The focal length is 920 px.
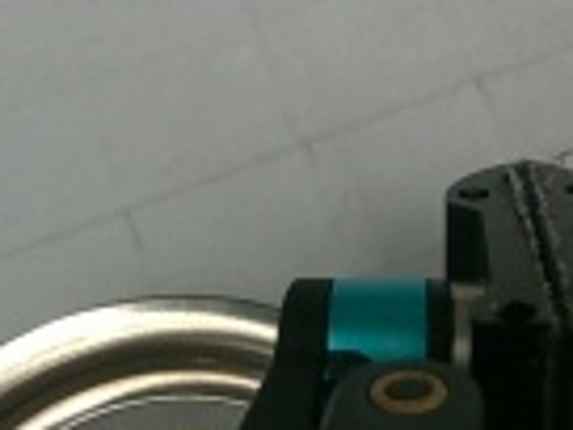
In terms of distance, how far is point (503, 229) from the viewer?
0.084 meters

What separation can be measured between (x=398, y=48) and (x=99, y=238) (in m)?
0.046

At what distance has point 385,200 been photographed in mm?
115

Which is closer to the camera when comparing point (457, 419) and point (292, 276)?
point (457, 419)

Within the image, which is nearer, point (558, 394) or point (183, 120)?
point (558, 394)

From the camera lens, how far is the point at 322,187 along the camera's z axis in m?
0.117

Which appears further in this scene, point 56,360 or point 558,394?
point 56,360

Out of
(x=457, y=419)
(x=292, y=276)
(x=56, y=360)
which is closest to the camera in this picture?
(x=457, y=419)

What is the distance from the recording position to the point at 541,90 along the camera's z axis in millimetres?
116

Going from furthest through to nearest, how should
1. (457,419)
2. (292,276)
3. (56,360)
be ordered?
(292,276), (56,360), (457,419)

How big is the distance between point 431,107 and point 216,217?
0.101ft

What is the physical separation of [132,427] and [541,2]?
0.075 metres

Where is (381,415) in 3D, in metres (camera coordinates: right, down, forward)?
(0.007, 0.014, 0.065)

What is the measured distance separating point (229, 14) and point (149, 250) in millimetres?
34

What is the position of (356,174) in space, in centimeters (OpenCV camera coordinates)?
(0.9, -0.5, 11.6)

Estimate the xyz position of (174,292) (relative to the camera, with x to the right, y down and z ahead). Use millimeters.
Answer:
(-13, 10, 115)

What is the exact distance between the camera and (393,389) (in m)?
0.069

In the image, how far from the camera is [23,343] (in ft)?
0.308

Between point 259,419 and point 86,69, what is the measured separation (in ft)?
0.223

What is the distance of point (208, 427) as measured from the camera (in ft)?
0.308

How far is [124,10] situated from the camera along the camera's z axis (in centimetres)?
12.9

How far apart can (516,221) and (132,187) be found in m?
0.054

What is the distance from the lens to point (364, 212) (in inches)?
4.51
